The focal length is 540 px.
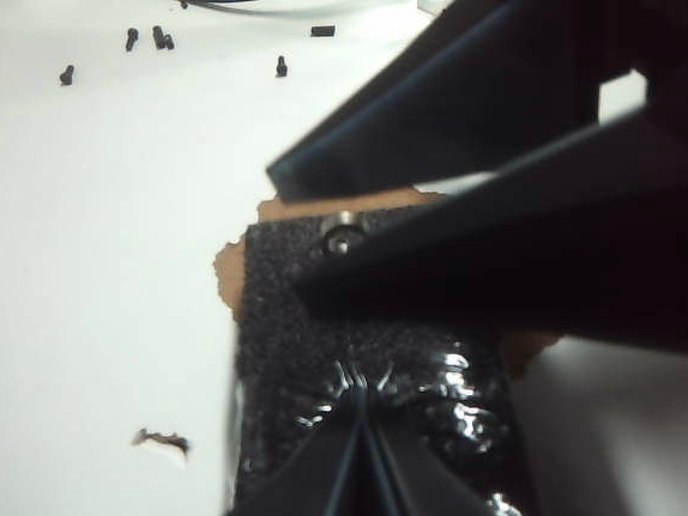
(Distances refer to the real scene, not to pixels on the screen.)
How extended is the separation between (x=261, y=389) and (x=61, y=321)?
0.100 metres

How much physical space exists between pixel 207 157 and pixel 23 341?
0.336 ft

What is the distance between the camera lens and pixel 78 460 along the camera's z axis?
167mm

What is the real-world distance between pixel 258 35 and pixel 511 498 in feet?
0.848

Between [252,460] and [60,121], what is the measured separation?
0.205 m

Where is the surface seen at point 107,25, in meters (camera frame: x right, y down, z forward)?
(-0.129, -0.127, 0.306)

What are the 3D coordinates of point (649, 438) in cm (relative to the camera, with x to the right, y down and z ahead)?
(9.0, 5.3, 15.7)

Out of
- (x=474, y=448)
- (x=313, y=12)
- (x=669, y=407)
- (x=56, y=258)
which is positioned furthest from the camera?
(x=313, y=12)

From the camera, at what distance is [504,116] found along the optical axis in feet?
0.327

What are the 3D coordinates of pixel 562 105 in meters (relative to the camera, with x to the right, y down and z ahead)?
(0.040, -0.028, 0.099)

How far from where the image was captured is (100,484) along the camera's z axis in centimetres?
16.3

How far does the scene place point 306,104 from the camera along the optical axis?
25.8 cm

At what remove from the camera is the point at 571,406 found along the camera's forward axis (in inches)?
6.47

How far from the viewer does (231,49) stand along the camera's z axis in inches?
11.32

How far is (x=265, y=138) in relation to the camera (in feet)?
0.808

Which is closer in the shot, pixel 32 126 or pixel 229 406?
pixel 229 406

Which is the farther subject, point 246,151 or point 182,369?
point 246,151

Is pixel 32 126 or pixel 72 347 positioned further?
pixel 32 126

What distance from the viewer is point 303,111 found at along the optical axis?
255 mm

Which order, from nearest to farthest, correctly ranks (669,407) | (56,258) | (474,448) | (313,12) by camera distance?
(474,448)
(669,407)
(56,258)
(313,12)

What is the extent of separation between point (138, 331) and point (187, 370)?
2.5 centimetres

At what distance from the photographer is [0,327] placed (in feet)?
0.640

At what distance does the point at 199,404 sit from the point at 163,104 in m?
0.154
